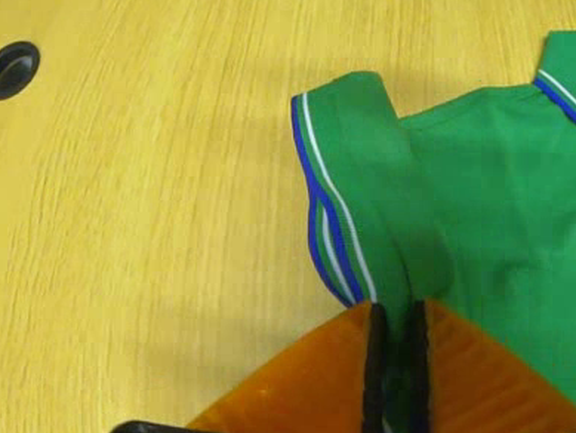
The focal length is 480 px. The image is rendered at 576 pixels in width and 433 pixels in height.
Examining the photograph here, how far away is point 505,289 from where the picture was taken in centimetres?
22.7

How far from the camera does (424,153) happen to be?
0.26 m

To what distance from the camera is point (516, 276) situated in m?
0.23

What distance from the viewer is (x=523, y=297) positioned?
0.734ft

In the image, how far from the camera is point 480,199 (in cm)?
24.3

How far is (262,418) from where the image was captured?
0.336 feet

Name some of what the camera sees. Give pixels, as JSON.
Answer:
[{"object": "desk", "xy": [108, 183]}]
